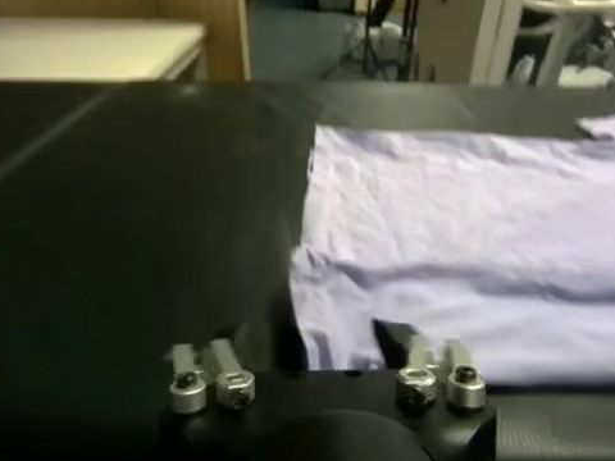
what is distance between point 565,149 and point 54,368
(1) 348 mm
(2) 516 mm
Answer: (2) 516 mm
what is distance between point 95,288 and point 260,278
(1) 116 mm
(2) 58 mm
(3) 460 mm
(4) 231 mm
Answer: (1) 116 mm
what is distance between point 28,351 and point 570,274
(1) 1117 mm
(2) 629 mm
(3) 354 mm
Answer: (3) 354 mm
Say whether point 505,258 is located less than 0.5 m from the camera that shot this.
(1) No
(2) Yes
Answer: (2) Yes
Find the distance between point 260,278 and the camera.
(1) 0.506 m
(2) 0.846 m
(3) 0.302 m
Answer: (3) 0.302 m
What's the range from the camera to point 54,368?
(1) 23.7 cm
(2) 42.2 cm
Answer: (1) 23.7 cm
